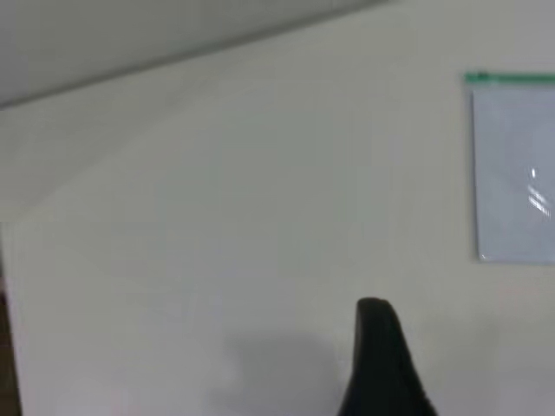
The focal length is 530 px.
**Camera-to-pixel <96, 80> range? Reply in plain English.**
The camera's distance to pixel <96, 80> comes out to 70.3 cm.

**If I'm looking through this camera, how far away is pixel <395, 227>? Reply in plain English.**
In this image, the depth of pixel <395, 227> is roughly 64.3 cm.

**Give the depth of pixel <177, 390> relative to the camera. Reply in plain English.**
By my estimate, pixel <177, 390> is 62.2 cm from the camera.

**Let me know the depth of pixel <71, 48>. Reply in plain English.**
Looking through the camera, pixel <71, 48> is about 62.2 cm away.

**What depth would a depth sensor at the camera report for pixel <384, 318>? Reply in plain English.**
From the lens, pixel <384, 318> is about 11.3 cm away.

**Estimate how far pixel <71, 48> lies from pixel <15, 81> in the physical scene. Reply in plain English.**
The straight-line distance between pixel <15, 81> and pixel <71, 48> is 9.5 cm.

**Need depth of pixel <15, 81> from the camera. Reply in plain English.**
Measured from the camera, pixel <15, 81> is 65.7 cm away.

